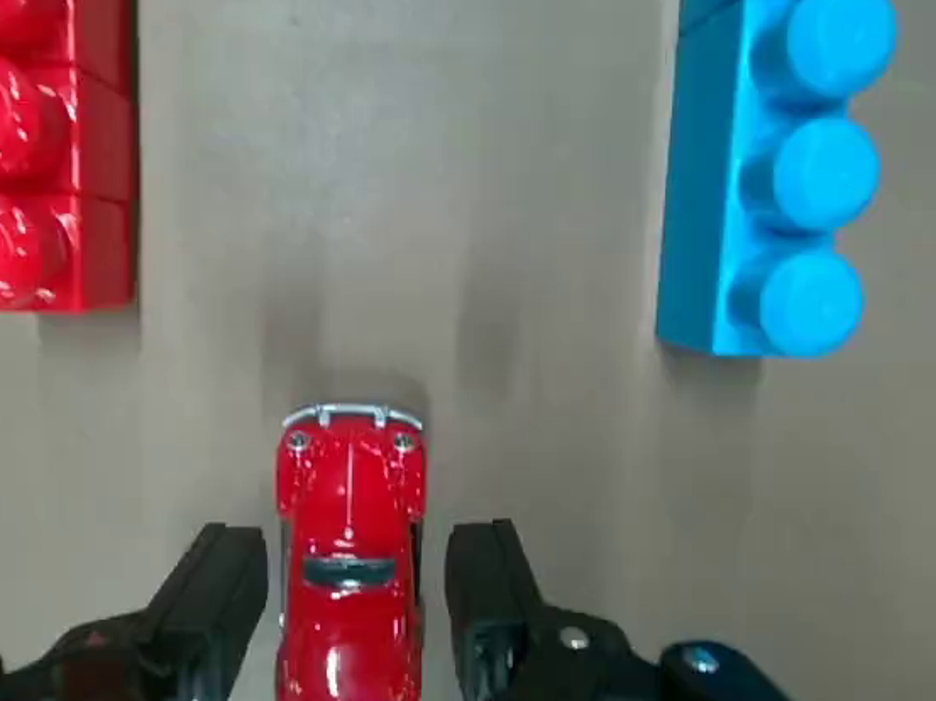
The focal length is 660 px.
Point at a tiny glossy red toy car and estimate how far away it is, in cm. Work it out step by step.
Pixel: (351, 461)
Endpoints: (281, 572), (418, 572)
Size in the image = 418 - 281 = 137 px
Actual size ~ 3.5 cm
Depth = focal length * actual size / size in the image = 660 * 3.5 / 137 = 16.9 cm
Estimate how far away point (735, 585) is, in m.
0.23
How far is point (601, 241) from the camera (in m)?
0.21
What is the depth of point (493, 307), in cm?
21.3
